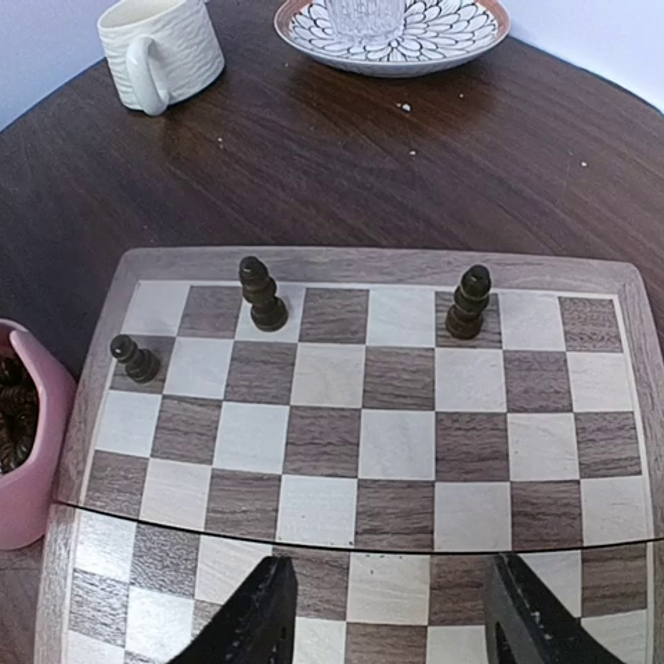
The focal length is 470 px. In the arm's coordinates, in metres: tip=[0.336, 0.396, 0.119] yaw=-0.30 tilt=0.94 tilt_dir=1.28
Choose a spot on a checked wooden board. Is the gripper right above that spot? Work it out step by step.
Checked wooden board: at (358, 436)
Spot straight below the gripper: (394, 579)
Error right in the picture ≈ -0.014 m
Error up in the picture ≈ 0.058 m
Picture right, in the arm's axes = (cos(yaw), sin(yaw)) = (cos(-0.30), sin(-0.30)) = (0.955, -0.296)
Picture up, in the arm's axes = (-sin(yaw), cos(yaw)) = (0.296, 0.955)
Move = error right * picture right + error up * picture up = -0.014 * (0.955, -0.296) + 0.058 * (0.296, 0.955) = (0.004, 0.060) m
New position = tip + move = (0.336, 0.396) + (0.004, 0.060) = (0.340, 0.456) m
Distance to move = sqrt(0.004^2 + 0.060^2) = 0.060 m
Lined up (within 0.02 m)? 0.060 >= 0.02, so no
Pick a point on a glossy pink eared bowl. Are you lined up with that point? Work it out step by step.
Glossy pink eared bowl: at (14, 498)
Spot straight below the gripper: (394, 579)
Error right in the picture ≈ -0.164 m
Error up in the picture ≈ 0.015 m
Picture right, in the arm's axes = (cos(yaw), sin(yaw)) = (cos(-0.30), sin(-0.30)) = (0.955, -0.296)
Picture up, in the arm's axes = (-sin(yaw), cos(yaw)) = (0.296, 0.955)
Move = error right * picture right + error up * picture up = -0.164 * (0.955, -0.296) + 0.015 * (0.296, 0.955) = (-0.152, 0.063) m
New position = tip + move = (0.336, 0.396) + (-0.152, 0.063) = (0.184, 0.459) m
Distance to move = sqrt((-0.152)^2 + 0.063^2) = 0.165 m
Lined up (within 0.02 m)? 0.165 >= 0.02, so no
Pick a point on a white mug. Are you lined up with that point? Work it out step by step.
White mug: at (159, 42)
Spot straight below the gripper: (394, 579)
Error right in the picture ≈ -0.172 m
Error up in the picture ≈ 0.342 m
Picture right, in the arm's axes = (cos(yaw), sin(yaw)) = (cos(-0.30), sin(-0.30)) = (0.955, -0.296)
Picture up, in the arm's axes = (-sin(yaw), cos(yaw)) = (0.296, 0.955)
Move = error right * picture right + error up * picture up = -0.172 * (0.955, -0.296) + 0.342 * (0.296, 0.955) = (-0.063, 0.378) m
New position = tip + move = (0.336, 0.396) + (-0.063, 0.378) = (0.273, 0.774) m
Distance to move = sqrt((-0.063)^2 + 0.378^2) = 0.383 m
Lined up (within 0.02 m)? 0.383 >= 0.02, so no
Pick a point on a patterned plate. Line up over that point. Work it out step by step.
Patterned plate: at (446, 33)
Spot straight below the gripper: (394, 579)
Error right in the picture ≈ 0.060 m
Error up in the picture ≈ 0.425 m
Picture right, in the arm's axes = (cos(yaw), sin(yaw)) = (cos(-0.30), sin(-0.30)) = (0.955, -0.296)
Picture up, in the arm's axes = (-sin(yaw), cos(yaw)) = (0.296, 0.955)
Move = error right * picture right + error up * picture up = 0.060 * (0.955, -0.296) + 0.425 * (0.296, 0.955) = (0.183, 0.388) m
New position = tip + move = (0.336, 0.396) + (0.183, 0.388) = (0.519, 0.784) m
Distance to move = sqrt(0.183^2 + 0.388^2) = 0.429 m
Lined up before moving (within 0.02 m)? 0.429 >= 0.02, so no
